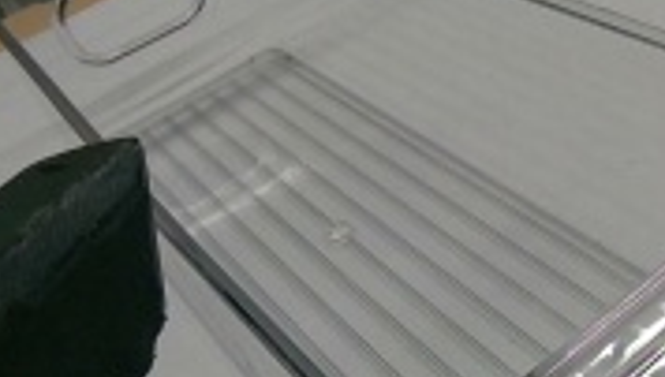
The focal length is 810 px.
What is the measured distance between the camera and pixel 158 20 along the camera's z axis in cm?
31.0

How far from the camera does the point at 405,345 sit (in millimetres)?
210

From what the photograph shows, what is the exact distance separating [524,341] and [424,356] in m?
0.026

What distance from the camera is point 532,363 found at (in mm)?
194

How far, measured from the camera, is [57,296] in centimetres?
8.1

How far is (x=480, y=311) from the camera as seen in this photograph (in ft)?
0.693

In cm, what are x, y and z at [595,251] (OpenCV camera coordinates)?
(7.3, 1.8, 21.6)

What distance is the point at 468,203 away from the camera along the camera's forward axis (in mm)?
246

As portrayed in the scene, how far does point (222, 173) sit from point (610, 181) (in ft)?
0.445

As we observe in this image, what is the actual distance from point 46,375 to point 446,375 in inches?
5.34

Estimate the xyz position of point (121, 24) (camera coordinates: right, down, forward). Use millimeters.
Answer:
(-73, -58, 302)

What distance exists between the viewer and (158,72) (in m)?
0.315

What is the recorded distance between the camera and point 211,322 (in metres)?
0.233

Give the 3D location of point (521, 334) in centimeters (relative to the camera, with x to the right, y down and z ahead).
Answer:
(4.8, 3.7, 20.1)

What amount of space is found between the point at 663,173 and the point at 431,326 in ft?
0.281

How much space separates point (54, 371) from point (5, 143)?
0.303 metres

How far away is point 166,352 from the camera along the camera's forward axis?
23.5 cm
